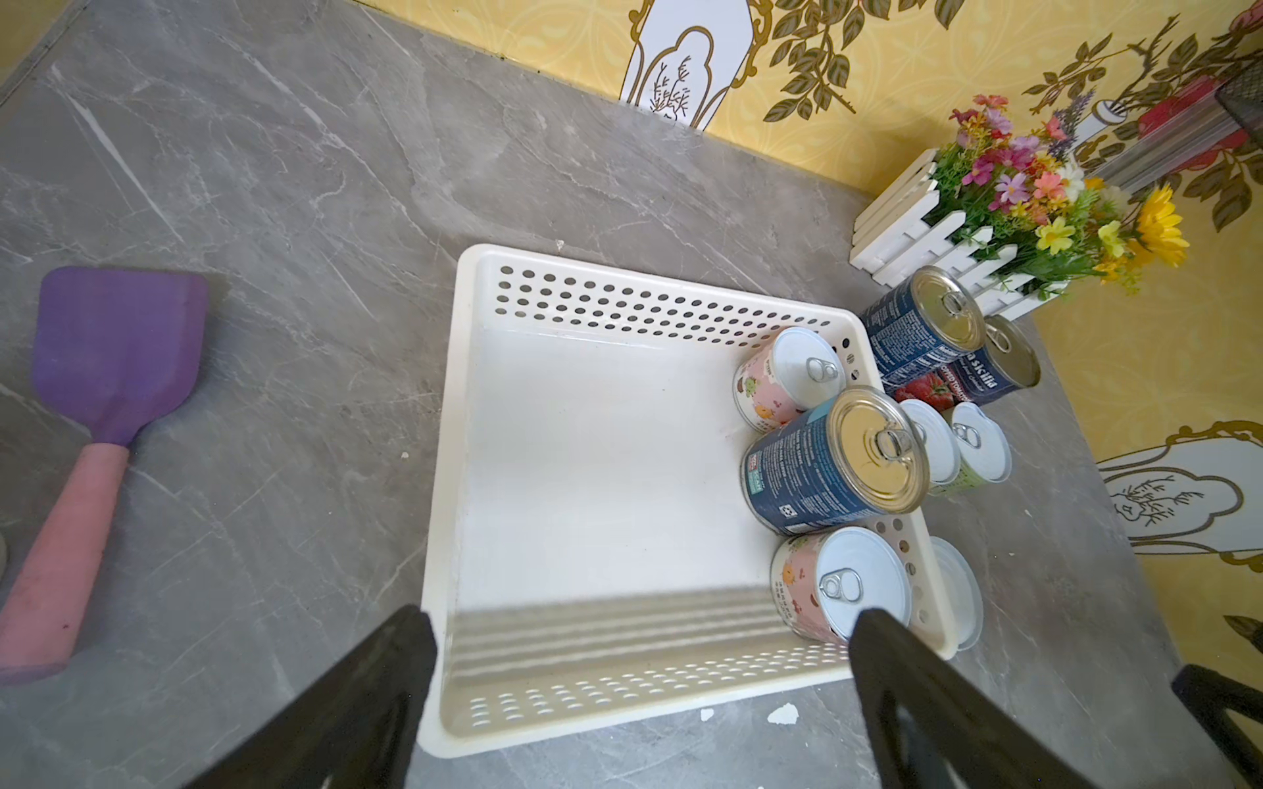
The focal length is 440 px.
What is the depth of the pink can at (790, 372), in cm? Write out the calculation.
Real size ≈ 9.7 cm
Opposite edges: (736, 403), (833, 349)
Apparent size = √((833 - 736)² + (403 - 349)²) = 111 px
Depth = focal length × real size / apparent size = 440 × 9.7 / 111 = 38.5 cm
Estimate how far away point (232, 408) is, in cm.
27.8
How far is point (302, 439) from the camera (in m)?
0.284
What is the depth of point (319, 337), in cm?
31.1
